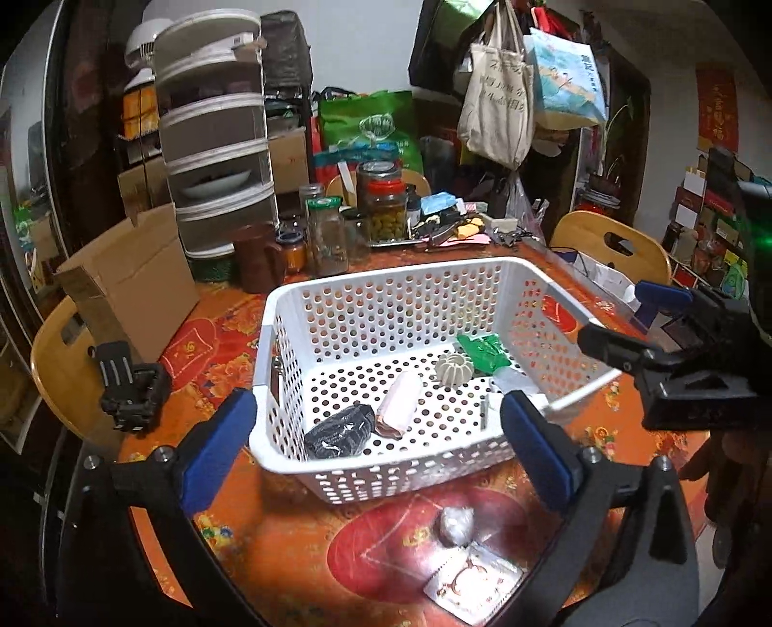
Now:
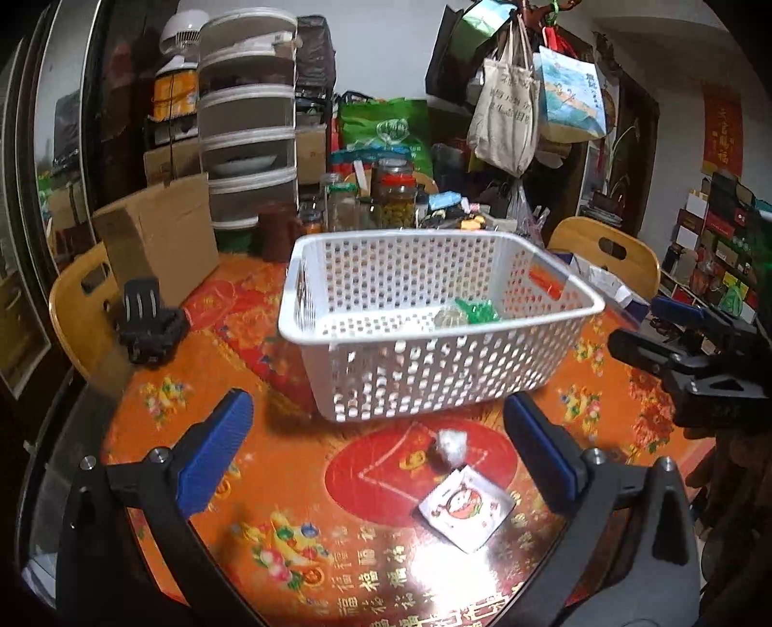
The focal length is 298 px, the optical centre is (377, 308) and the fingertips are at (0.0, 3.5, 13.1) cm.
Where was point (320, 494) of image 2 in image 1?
[323, 575]
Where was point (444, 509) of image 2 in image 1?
[450, 588]
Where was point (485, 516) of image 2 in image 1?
[491, 591]
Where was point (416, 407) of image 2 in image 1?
[417, 487]
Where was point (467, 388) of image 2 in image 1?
[474, 455]
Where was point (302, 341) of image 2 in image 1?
[279, 472]
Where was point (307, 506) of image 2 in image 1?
[311, 587]
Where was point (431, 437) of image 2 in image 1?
[436, 510]
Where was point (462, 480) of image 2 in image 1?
[469, 556]
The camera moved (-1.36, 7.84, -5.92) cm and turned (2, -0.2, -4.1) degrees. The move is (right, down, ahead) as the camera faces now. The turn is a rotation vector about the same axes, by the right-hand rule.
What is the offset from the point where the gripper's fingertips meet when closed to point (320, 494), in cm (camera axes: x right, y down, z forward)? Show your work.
Match in image 1: (323, 575)
Lens distortion: too large to triangulate
Estimated depth ≈ 24.3 cm
Right of the camera ≈ -5.5 cm
Down from the camera ≈ 18.0 cm
From the fingertips = (right, down, depth) - fingertips = (-5.5, 18.0, 24.3) - (0.0, 3.5, 13.1) = (-5.5, 14.5, 11.2) cm
Between the fingers? no
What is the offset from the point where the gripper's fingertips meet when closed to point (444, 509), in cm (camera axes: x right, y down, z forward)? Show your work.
Match in image 1: (450, 588)
Lens distortion: too large to triangulate
Estimated depth ≈ 22.1 cm
Right of the camera ≈ 6.2 cm
Down from the camera ≈ 18.4 cm
From the fingertips = (right, down, depth) - fingertips = (6.2, 18.4, 22.1) - (0.0, 3.5, 13.1) = (6.2, 14.9, 9.0) cm
Between the fingers? no
